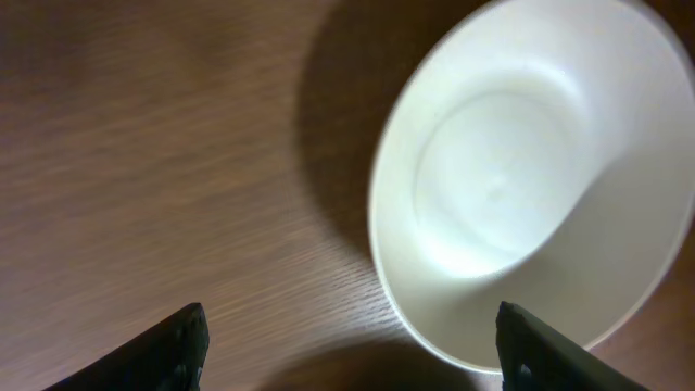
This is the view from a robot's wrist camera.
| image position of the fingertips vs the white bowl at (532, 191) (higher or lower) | lower |
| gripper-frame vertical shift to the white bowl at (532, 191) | 22 mm down |
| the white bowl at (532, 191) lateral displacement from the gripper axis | 122 mm to the right |
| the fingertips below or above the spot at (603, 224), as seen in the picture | below |
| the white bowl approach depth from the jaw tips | 138 mm |
